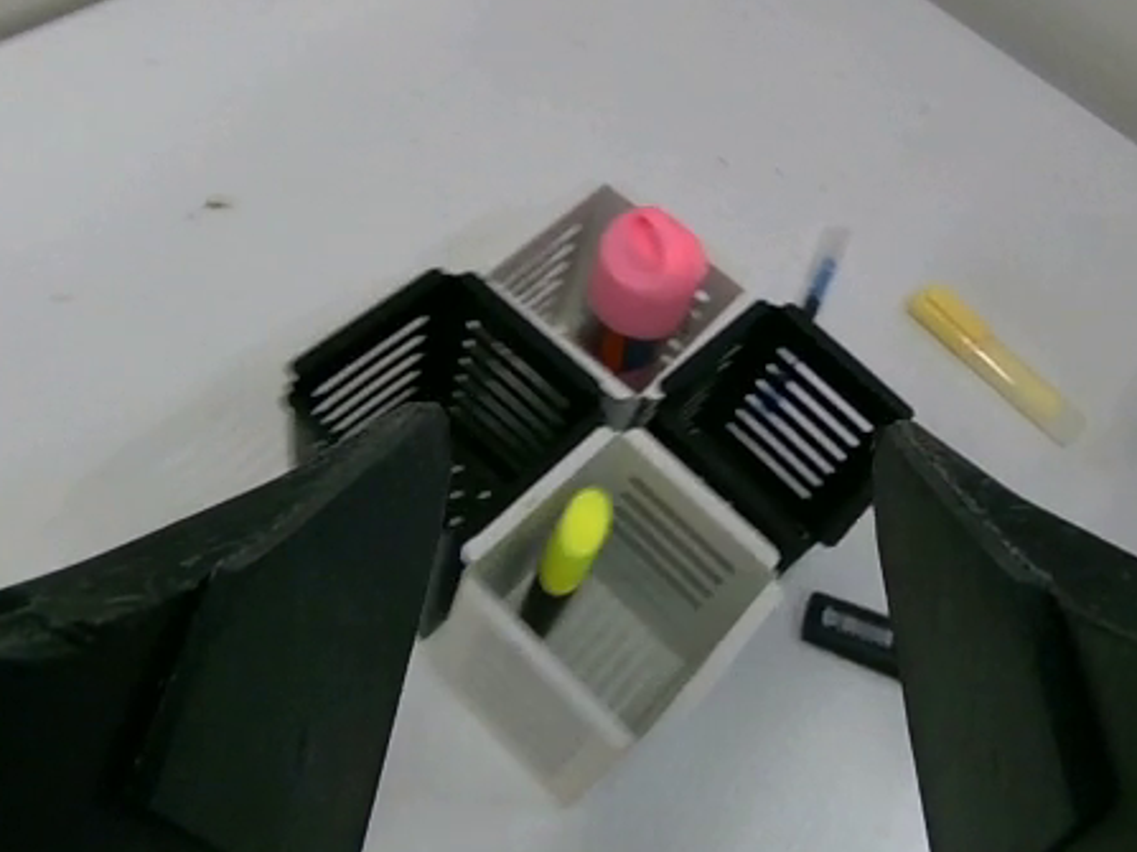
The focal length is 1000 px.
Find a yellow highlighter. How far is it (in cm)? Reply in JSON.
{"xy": [939, 314], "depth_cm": 56.8}
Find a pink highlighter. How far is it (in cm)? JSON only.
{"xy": [652, 265], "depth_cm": 37.0}
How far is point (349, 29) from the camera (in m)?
0.58
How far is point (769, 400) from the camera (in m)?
0.44
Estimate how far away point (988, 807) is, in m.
0.09
